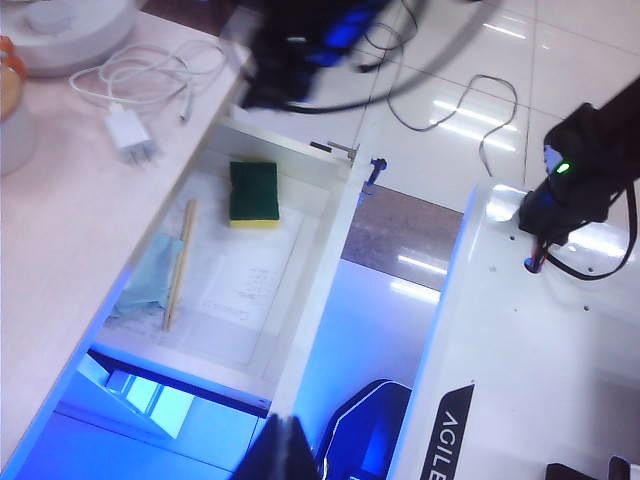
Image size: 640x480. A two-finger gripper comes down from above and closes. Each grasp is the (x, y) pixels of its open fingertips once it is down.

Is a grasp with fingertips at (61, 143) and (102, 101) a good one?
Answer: No

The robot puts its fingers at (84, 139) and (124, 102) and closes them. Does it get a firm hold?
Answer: No

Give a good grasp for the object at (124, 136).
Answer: [[100, 141], [149, 123]]

